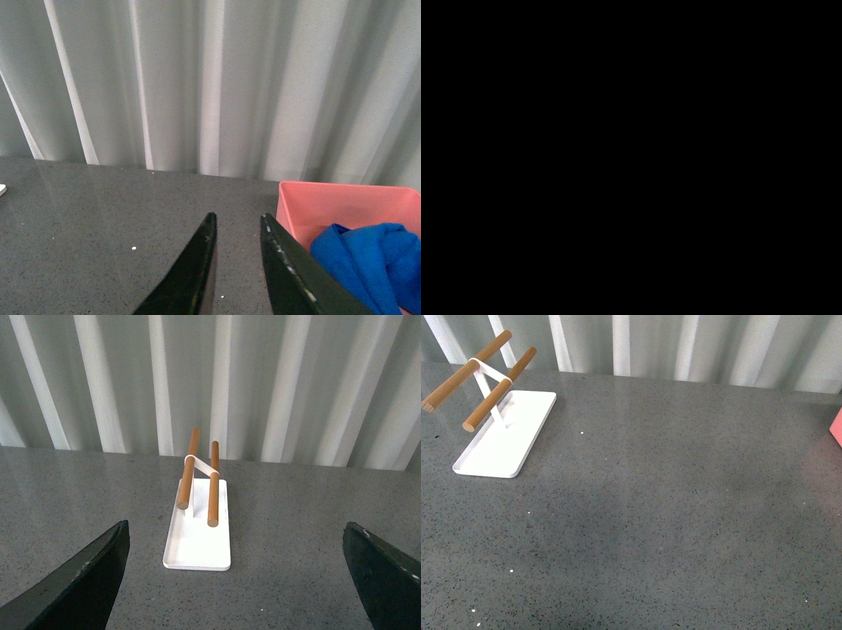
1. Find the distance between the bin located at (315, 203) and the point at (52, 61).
They're about 0.620 m apart.
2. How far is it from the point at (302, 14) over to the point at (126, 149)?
Just about 0.497 m.
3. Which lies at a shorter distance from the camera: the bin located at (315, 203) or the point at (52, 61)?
The closer one is the bin located at (315, 203).
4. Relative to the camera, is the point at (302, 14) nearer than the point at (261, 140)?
Yes
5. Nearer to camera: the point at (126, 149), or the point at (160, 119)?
The point at (160, 119) is in front.
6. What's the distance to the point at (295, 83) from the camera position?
I'd estimate 0.513 m.
